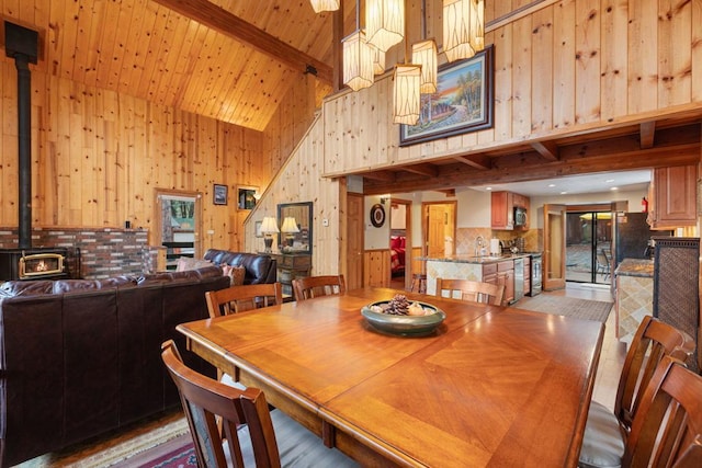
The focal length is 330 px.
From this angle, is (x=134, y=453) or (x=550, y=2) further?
(x=550, y=2)

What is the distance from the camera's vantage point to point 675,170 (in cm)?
320

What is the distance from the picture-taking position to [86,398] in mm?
1859

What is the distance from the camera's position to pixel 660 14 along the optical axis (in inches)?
93.1

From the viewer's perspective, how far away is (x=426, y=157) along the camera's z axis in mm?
3629

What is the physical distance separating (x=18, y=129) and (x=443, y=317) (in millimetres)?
6473

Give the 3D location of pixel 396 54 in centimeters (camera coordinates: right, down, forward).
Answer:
(71, -281, 521)

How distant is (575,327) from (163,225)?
6716mm

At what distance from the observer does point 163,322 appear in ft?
7.02

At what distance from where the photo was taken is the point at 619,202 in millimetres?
6828

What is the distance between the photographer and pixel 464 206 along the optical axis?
6934 mm

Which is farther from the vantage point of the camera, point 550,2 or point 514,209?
point 514,209

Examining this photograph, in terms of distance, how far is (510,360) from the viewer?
1181 mm

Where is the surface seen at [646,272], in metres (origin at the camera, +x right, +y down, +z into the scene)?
(3.03, 0.39, 3.42)

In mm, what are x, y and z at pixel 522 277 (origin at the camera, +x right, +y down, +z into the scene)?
(3128, 800, 6082)

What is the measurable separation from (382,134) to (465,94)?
106cm

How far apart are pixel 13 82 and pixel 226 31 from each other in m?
3.20

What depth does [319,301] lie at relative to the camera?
6.87ft

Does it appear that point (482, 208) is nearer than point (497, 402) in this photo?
No

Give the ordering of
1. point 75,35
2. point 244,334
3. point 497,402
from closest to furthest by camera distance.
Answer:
point 497,402, point 244,334, point 75,35

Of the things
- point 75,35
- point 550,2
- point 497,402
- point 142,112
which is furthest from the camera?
point 142,112

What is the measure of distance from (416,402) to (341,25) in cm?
531

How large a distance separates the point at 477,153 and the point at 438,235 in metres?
5.02
